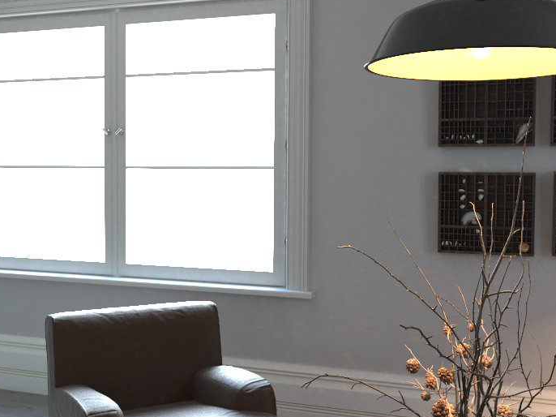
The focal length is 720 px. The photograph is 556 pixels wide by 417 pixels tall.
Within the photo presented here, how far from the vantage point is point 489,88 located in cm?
362

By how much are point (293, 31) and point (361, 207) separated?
104cm

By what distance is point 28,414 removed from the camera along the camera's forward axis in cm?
423

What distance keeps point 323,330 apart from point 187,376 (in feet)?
3.04

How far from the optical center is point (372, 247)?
153 inches

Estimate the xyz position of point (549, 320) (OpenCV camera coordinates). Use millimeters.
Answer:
(1351, 555, 3589)

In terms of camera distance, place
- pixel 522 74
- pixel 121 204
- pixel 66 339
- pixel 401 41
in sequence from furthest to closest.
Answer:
pixel 121 204 → pixel 66 339 → pixel 522 74 → pixel 401 41

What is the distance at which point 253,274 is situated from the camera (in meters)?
4.16

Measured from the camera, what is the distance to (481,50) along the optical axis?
153 centimetres

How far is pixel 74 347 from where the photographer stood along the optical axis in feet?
10.3

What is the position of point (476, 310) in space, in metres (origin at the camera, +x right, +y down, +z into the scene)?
(1.02, 0.52, 3.71)

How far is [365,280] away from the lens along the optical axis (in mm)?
3899

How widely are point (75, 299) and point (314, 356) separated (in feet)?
5.22

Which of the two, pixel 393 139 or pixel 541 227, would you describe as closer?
pixel 541 227

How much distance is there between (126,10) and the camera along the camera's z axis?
4394 millimetres

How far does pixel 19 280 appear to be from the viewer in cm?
469

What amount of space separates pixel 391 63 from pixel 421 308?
2.32 metres

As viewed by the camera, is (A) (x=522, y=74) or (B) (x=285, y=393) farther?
(B) (x=285, y=393)

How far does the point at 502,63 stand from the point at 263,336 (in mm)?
2670

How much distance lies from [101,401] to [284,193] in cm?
171

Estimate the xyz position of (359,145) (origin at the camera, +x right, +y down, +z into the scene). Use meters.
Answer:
(0.44, -0.34, 3.88)

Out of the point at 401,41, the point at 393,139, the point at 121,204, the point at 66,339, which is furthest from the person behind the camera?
the point at 121,204

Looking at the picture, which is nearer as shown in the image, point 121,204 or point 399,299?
point 399,299
